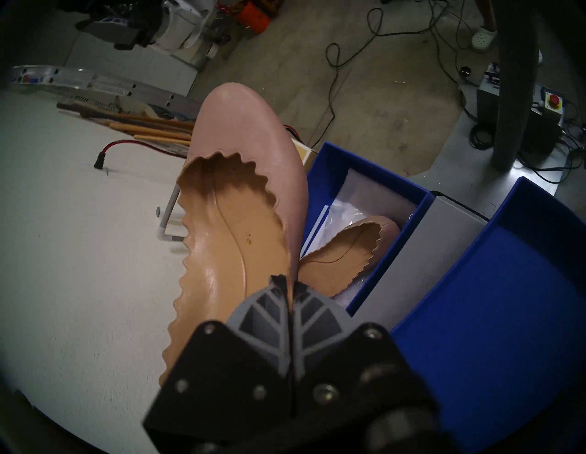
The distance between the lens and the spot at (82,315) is 257 mm.
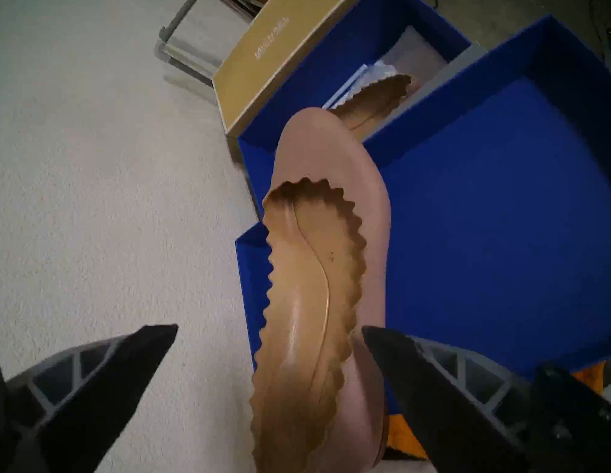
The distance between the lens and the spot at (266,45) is 418 mm.
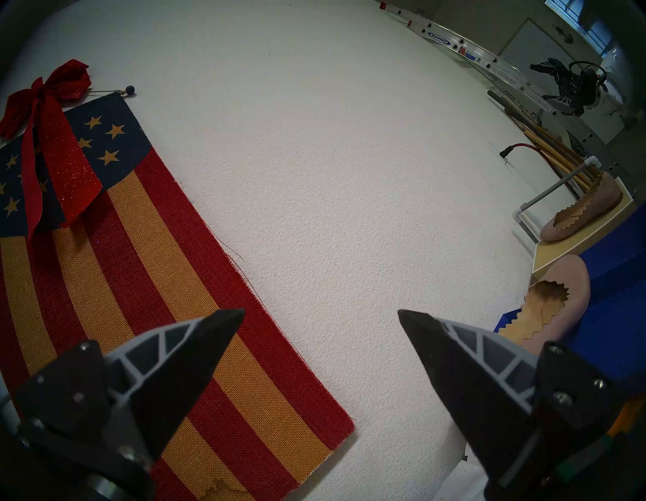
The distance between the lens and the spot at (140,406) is 54 mm.
